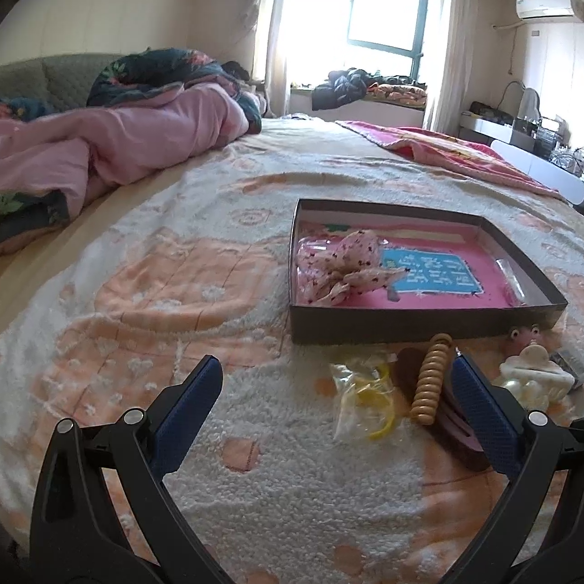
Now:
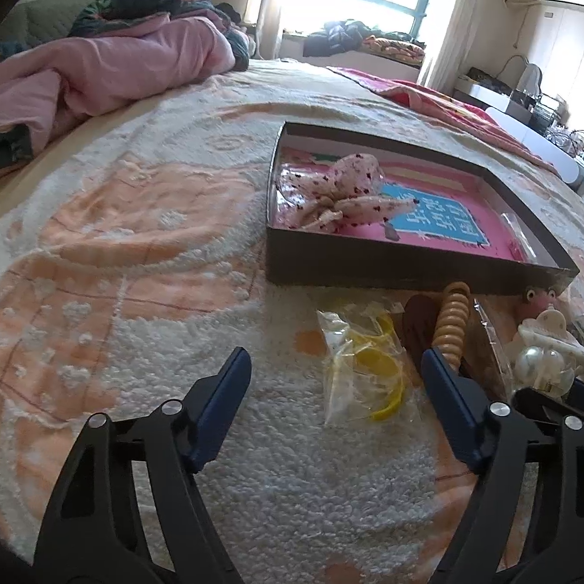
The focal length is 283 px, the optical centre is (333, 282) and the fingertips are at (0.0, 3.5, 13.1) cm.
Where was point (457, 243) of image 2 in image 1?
[451, 297]
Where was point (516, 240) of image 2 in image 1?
[508, 284]
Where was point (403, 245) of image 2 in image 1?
[397, 309]
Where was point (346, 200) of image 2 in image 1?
[351, 273]
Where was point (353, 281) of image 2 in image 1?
[359, 339]
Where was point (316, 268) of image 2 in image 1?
[329, 331]
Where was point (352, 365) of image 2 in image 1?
[354, 400]
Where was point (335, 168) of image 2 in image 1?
[343, 243]
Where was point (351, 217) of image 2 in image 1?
[356, 287]
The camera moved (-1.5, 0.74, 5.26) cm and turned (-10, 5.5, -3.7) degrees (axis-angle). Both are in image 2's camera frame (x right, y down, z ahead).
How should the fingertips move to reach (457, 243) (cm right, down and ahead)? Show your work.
In image 1: (451, 297)
Lens distortion: small
With the camera's turn undone = (451, 297) rotated by (10, -5.5, 3.7) degrees = (421, 254)
Disparity in x = 421 - 457 = -36 px
Pixels from centre = 421 - 333 = 88 px
Depth = (focal length * move right - pixels from centre * move ahead) / disparity = (283 * (-1.5) - 88 * 5.26) / (-36) = (-424.5 - 462.88) / (-36) = -887.38 / (-36) = 24.6 cm
Right of the camera: about 11.6 cm
Down from the camera: about -3.7 cm
Offset = (right, down, depth) - fingertips = (11.6, -3.7, 24.6) - (0.0, 3.5, 13.1) = (11.6, -7.2, 11.5) cm
Between the fingers? no
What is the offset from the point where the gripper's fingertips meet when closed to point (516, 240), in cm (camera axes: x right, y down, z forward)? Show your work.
In image 1: (508, 284)
Lens distortion: too large to triangulate
Estimated depth: about 25.2 cm
Right of the camera: about 19.5 cm
Down from the camera: about -4.5 cm
Offset = (right, down, depth) - fingertips = (19.5, -4.5, 25.2) - (0.0, 3.5, 13.1) = (19.5, -8.0, 12.1) cm
Between the fingers? no
